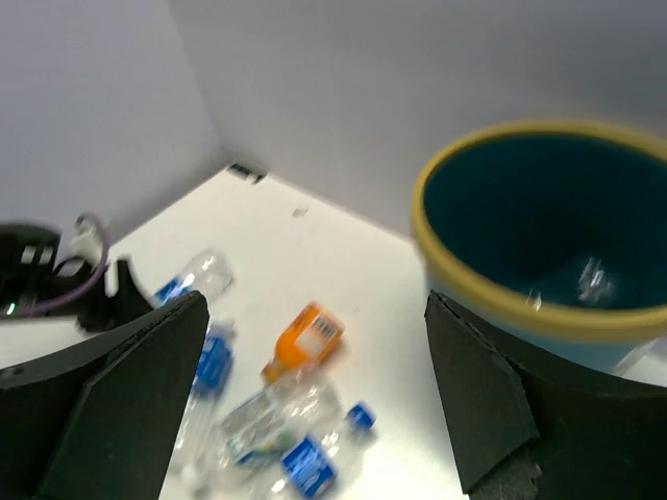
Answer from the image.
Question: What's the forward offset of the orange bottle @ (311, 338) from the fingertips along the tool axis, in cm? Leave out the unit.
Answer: 17.4

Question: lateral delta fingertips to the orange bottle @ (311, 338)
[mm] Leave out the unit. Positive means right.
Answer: -25

